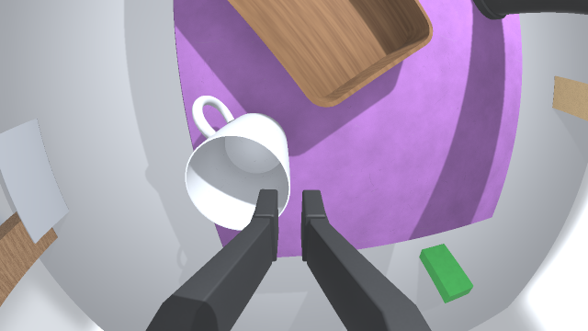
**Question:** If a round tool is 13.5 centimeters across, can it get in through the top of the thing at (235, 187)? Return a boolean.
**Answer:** False

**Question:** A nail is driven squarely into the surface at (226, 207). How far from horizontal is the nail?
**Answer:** About 1°

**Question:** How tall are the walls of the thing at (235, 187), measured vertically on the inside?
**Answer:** About 11.5 centimeters

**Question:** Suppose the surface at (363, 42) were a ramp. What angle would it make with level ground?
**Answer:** About 0°

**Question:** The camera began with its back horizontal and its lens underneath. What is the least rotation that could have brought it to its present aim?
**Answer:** About 23°

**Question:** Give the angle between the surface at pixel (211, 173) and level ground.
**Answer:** About 88°

